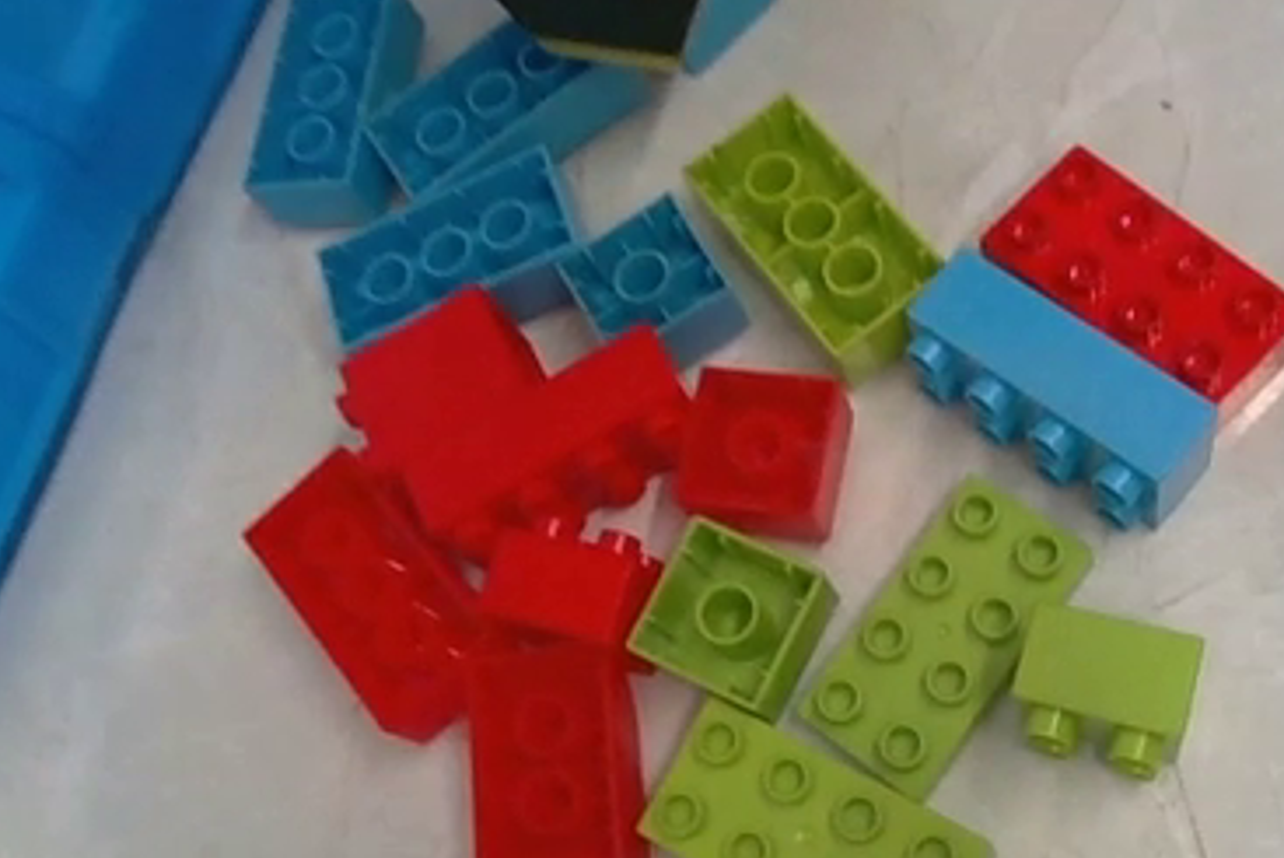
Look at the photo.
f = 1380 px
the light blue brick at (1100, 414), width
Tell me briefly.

In reality, the light blue brick at (1100, 414) is 0.026 m wide.

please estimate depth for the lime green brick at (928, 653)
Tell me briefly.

Looking through the camera, the lime green brick at (928, 653) is about 0.283 m away.

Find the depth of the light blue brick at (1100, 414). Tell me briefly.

The camera is separated from the light blue brick at (1100, 414) by 0.268 m.

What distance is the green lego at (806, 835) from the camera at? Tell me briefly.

From where the picture was taken, the green lego at (806, 835) is about 0.266 m away.

